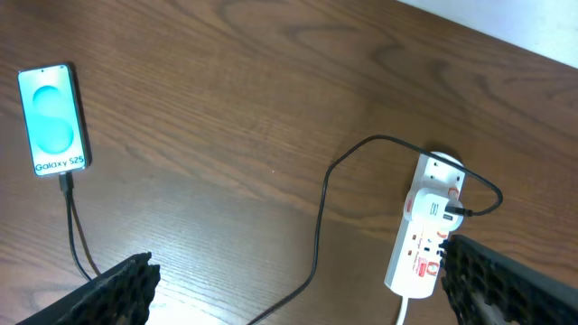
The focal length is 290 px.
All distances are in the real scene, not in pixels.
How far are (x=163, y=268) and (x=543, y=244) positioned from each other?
1.863 ft

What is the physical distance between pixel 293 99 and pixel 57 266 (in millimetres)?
398

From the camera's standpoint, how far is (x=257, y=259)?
1.361 ft

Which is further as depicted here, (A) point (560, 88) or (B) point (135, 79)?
(A) point (560, 88)

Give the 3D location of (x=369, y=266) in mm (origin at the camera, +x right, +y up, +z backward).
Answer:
(122, -154, -426)

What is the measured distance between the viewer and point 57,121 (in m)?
0.394

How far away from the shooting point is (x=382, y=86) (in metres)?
0.438

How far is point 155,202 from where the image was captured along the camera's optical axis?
408 millimetres

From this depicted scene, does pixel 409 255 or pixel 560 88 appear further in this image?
pixel 560 88

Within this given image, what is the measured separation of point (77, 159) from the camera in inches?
15.53

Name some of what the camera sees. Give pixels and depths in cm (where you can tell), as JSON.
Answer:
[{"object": "pale strip", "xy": [423, 236], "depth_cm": 40.6}, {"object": "white cord", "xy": [402, 315]}]

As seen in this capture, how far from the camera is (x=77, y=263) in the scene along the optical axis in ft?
1.294

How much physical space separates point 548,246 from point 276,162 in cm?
43.9

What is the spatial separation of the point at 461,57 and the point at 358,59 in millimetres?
165

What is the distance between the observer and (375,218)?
0.429 m

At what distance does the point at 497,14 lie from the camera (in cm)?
41.3

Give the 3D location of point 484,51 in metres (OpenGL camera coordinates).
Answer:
(0.309, 0.172, -0.453)

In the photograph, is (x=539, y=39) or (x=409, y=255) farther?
(x=539, y=39)
